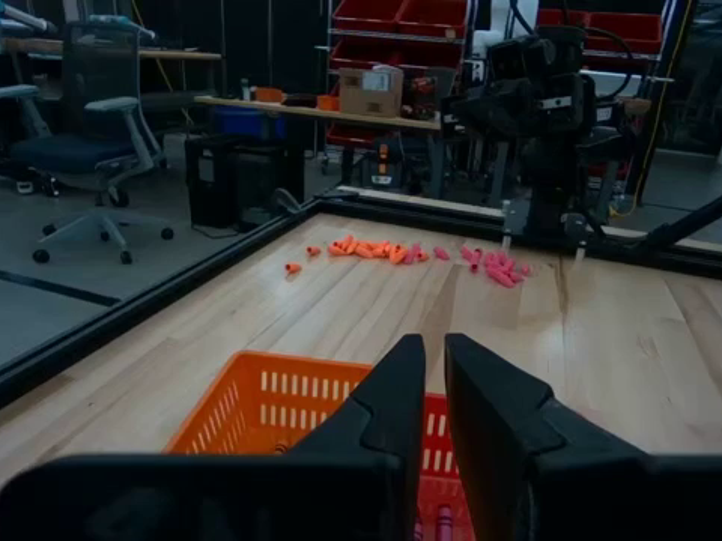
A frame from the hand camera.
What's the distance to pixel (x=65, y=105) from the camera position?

261 cm.

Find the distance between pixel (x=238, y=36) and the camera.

441 cm.

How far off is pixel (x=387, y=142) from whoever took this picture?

287 cm.

